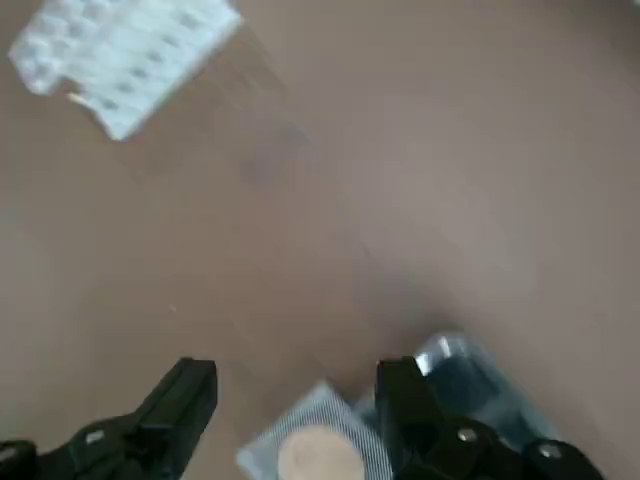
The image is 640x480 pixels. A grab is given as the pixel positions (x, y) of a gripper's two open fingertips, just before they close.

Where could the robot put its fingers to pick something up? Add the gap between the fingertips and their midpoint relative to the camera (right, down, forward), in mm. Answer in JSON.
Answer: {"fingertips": [[478, 384], [502, 349]], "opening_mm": 37, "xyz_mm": [147, 108, 337]}

